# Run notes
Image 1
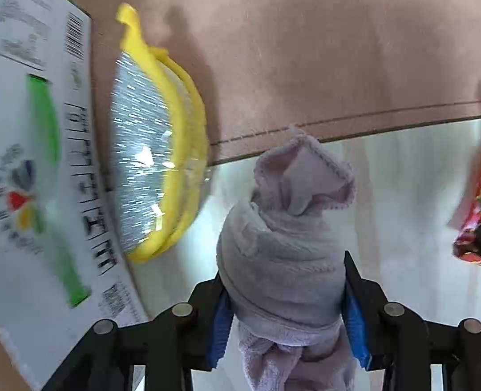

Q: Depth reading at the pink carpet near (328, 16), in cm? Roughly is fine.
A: 14 cm
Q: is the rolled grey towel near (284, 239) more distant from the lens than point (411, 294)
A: no
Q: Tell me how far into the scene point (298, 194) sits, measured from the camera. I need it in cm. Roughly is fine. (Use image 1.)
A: 9 cm
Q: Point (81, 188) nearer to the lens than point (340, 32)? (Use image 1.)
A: no
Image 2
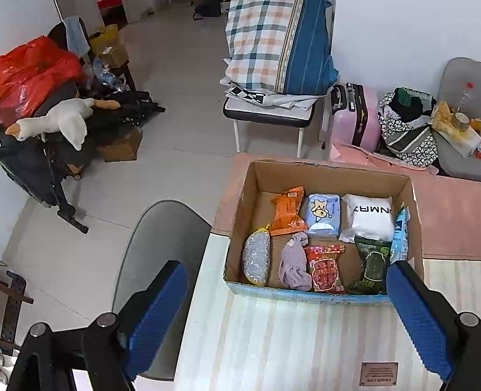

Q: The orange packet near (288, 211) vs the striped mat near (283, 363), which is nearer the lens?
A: the striped mat
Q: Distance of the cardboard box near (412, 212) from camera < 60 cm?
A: yes
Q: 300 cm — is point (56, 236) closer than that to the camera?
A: yes
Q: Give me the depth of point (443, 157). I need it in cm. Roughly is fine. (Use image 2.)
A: 95 cm
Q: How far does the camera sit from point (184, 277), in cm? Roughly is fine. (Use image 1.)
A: 18 cm
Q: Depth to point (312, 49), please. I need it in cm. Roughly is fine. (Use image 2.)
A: 106 cm
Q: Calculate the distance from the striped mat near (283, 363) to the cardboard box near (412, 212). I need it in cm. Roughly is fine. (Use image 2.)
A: 37 cm
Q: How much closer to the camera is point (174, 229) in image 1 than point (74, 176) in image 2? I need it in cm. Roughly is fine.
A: 152 cm
